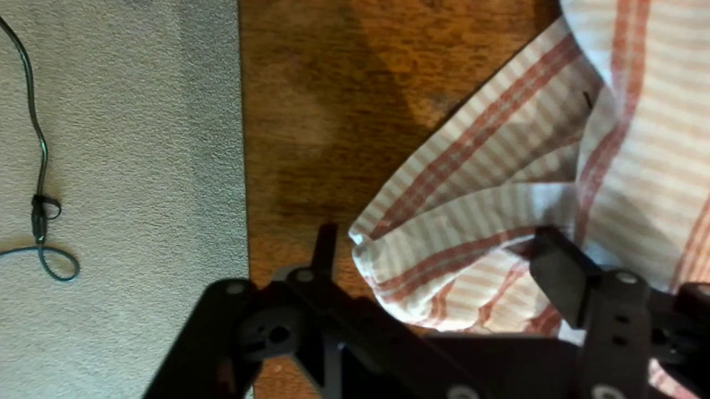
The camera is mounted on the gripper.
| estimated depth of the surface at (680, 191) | 12.1 centimeters |
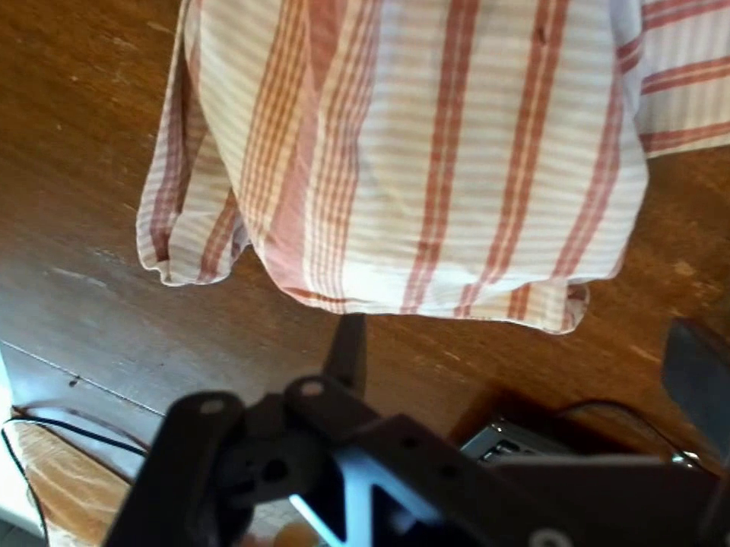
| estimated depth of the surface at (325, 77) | 20.0 centimeters |
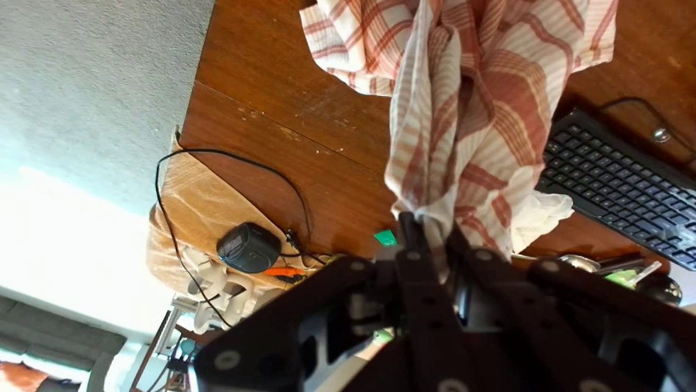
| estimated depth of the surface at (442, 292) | 10.0 centimeters |
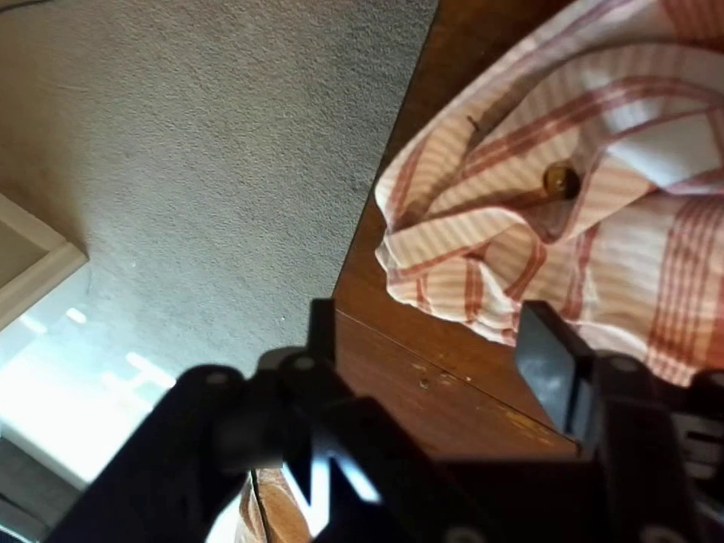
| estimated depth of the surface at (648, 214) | 20.7 centimeters |
